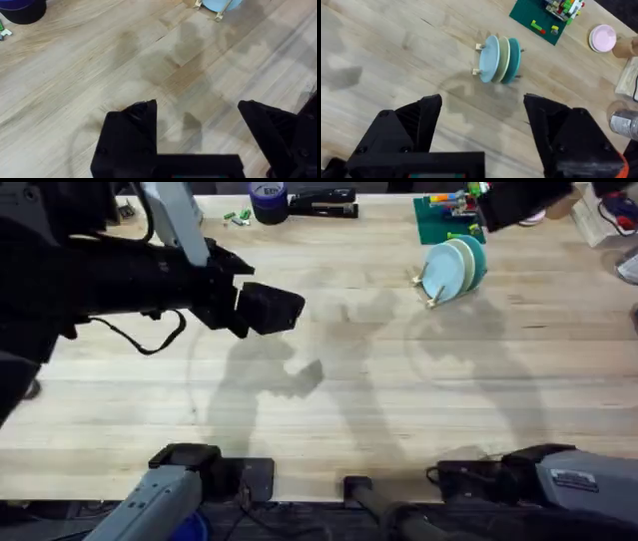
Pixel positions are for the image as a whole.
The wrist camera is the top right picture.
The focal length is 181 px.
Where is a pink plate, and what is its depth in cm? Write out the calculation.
Position in the image: (602, 38)
Opposite edges: (604, 24), (604, 51)
Size in pixels = 51 - 24 = 27 px
Real size ≈ 7.8 cm
Depth = focal length * real size / size in pixels = 181 * 7.8 / 27 = 52.3 cm
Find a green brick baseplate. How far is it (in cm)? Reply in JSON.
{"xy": [538, 22], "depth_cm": 51.4}
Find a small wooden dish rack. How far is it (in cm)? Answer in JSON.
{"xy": [475, 73], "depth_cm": 47.9}
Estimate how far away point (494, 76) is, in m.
0.427
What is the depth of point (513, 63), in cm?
41.3
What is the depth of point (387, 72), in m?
0.457
